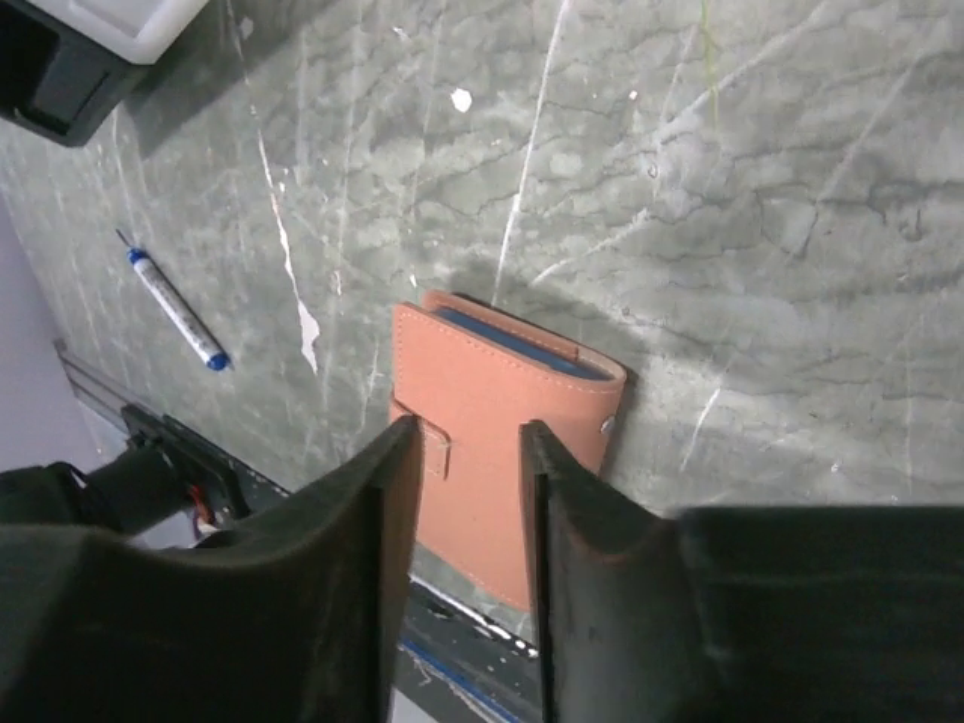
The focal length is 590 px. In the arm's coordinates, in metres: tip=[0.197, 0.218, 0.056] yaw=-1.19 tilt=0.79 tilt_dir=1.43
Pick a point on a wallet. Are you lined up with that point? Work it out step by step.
Wallet: at (479, 372)
Spot straight below the gripper: (539, 385)
Error right in the image ≈ -0.019 m
Error up in the image ≈ -0.003 m
Image right, in the arm's axes = (cos(yaw), sin(yaw)) = (cos(-1.19), sin(-1.19)) = (0.372, -0.928)
Image up, in the arm's axes = (-sin(yaw), cos(yaw)) = (0.928, 0.372)
Move = error right × image right + error up × image up = -0.019 × (0.372, -0.928) + (-0.003) × (0.928, 0.372) = (-0.010, 0.017) m
New position = tip + move = (0.197, 0.218) + (-0.010, 0.017) = (0.187, 0.235) m
Distance to move = √((-0.010)² + 0.017²) = 0.01972 m
Lined up (within 0.02 m)? 0.01972 < 0.02, so yes
